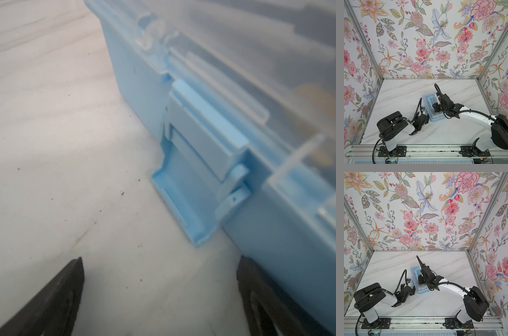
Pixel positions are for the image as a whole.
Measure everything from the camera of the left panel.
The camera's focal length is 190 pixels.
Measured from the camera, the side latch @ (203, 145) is 6.7 cm away.
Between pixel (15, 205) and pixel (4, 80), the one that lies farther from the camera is pixel (4, 80).
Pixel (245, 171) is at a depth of 6.1 cm.
